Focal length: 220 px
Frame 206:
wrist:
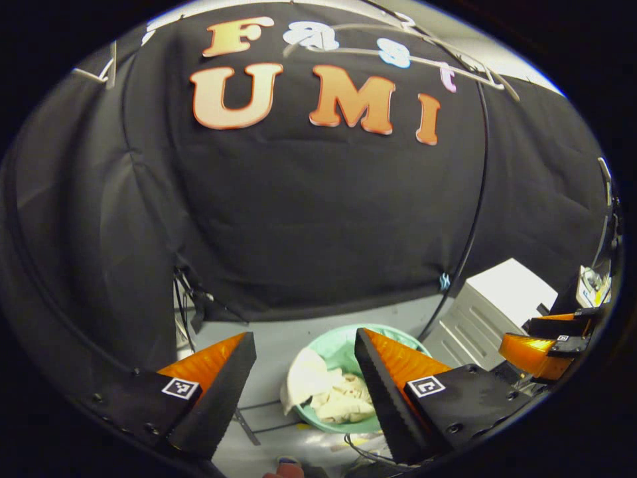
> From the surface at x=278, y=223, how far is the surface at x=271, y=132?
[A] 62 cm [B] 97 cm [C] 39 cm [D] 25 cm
[C]
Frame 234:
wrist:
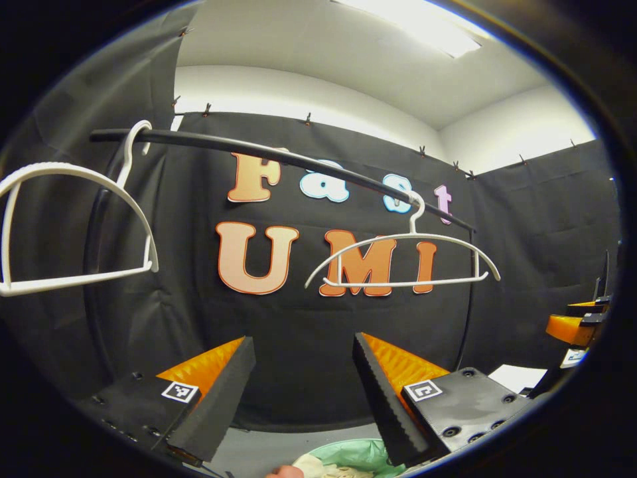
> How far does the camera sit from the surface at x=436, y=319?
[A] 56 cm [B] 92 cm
[B]
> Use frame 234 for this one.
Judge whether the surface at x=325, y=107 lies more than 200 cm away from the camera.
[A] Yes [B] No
[B]
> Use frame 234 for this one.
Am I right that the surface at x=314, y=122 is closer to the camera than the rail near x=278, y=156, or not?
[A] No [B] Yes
[A]
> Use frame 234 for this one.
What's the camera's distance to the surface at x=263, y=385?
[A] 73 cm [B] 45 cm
[A]
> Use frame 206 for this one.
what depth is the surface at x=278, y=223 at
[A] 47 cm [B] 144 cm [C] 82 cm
[C]
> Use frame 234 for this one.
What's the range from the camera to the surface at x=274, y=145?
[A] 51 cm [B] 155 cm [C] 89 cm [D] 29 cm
[C]
